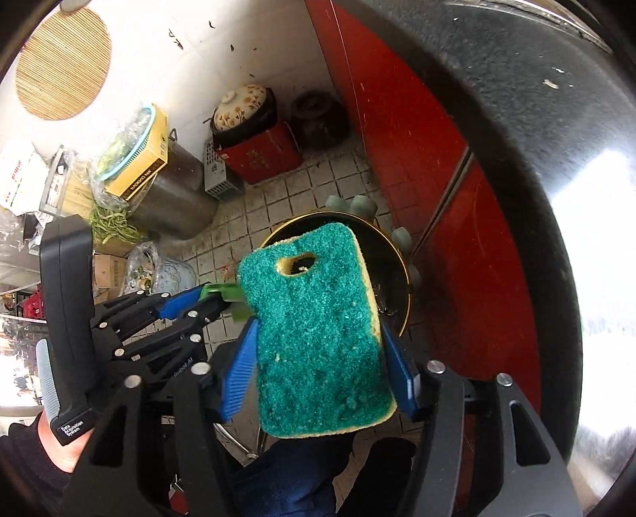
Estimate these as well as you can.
How far off is the spot at <300, 56> from whoever took this picture (cm)? Roughly is fine. Digits only. Answer: 66
Which of these two is further from the camera: the spot at <335, 416>, the spot at <470, 189>? Answer: spot at <470, 189>
Which one is closer up, the spot at <286, 396> or the spot at <243, 212>? Answer: spot at <286, 396>
I'm trying to tell which is farther from the camera, the spot at <188, 260> or the spot at <280, 153>. Answer: spot at <188, 260>
